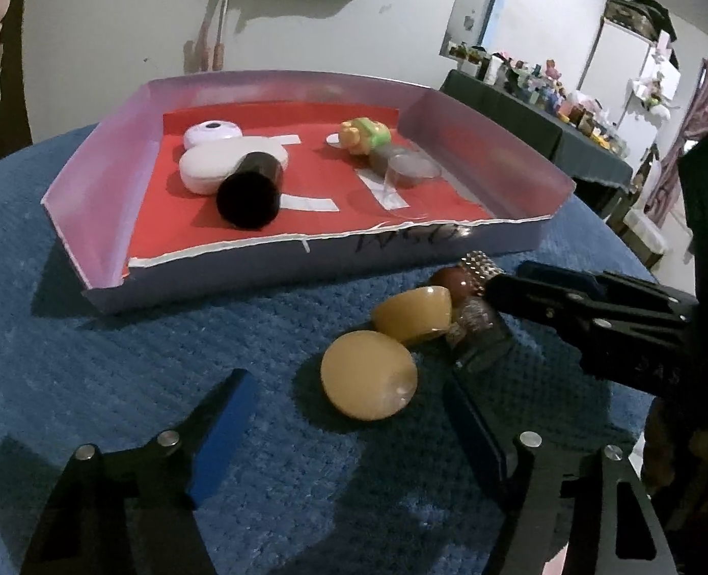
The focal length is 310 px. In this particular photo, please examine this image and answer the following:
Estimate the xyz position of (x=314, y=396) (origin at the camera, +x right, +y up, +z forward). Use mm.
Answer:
(-16, -44, 120)

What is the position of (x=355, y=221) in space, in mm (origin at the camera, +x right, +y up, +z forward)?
(1, 43, 201)

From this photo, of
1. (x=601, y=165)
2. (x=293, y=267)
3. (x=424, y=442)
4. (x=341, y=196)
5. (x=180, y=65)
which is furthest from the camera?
(x=601, y=165)

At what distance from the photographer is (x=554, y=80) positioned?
49.82 inches

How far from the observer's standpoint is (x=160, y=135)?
237 millimetres

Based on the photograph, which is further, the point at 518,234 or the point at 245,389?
the point at 518,234

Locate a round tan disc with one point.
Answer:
(369, 381)

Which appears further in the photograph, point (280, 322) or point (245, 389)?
point (280, 322)

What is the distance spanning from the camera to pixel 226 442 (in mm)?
77

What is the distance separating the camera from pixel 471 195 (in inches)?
10.68

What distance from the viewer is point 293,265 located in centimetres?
13.6

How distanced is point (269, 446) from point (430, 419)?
67mm

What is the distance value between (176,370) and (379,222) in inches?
5.93

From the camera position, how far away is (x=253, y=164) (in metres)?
0.158

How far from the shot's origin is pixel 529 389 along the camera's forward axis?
0.460 feet

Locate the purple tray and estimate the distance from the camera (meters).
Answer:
(111, 135), 0.135 meters

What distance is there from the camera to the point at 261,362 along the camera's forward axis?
12.5 cm

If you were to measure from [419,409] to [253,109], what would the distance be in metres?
0.293

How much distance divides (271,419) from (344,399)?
3.0 cm
